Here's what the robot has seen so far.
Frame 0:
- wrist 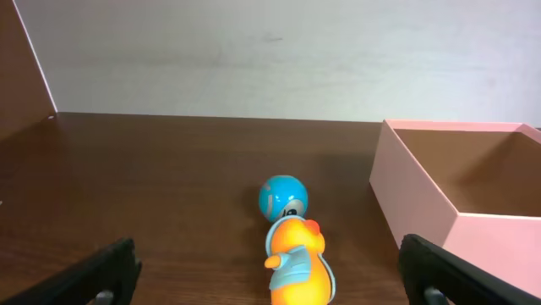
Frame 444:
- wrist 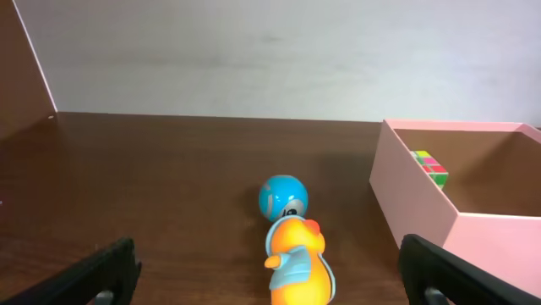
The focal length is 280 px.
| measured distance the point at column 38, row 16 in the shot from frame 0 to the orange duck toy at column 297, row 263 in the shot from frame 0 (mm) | 713 |
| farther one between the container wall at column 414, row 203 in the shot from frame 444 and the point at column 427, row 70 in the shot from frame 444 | point at column 427, row 70 in the shot from frame 444 |
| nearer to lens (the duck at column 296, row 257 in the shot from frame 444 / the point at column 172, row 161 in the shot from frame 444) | duck at column 296, row 257 in the shot from frame 444 |
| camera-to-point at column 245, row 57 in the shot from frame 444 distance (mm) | 574 |
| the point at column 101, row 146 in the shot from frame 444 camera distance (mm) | 518 |
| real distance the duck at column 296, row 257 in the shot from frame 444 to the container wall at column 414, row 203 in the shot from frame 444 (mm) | 131 |
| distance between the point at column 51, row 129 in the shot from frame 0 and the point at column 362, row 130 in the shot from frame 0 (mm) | 665 |
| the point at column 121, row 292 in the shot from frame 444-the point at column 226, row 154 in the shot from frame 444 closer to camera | point at column 121, row 292 in the shot from frame 444 |
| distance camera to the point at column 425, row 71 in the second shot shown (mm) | 562 |
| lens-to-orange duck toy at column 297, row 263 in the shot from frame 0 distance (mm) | 234 |
